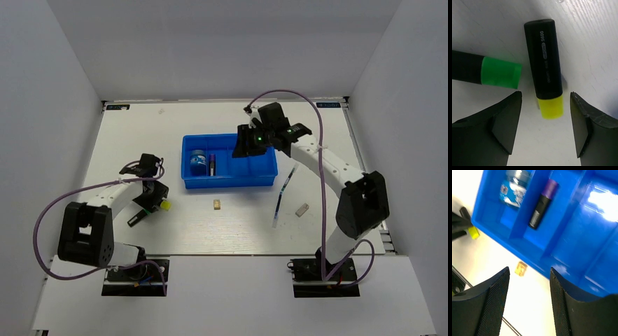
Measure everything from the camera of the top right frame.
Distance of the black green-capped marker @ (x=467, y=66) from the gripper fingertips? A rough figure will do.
7 centimetres.

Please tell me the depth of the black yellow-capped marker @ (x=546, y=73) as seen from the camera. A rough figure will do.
13 centimetres.

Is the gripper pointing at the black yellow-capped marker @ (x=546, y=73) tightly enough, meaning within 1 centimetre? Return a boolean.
False

